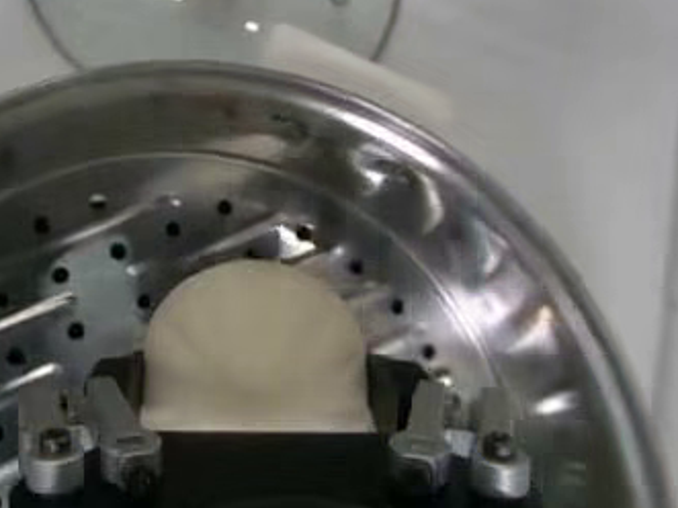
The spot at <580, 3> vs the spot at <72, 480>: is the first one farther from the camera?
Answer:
Yes.
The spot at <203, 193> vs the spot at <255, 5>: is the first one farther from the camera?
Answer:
No.
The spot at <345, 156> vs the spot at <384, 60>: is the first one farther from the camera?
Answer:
No.
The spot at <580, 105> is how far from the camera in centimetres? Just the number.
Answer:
54.4
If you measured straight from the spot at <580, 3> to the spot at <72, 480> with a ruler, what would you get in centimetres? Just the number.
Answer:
55.2
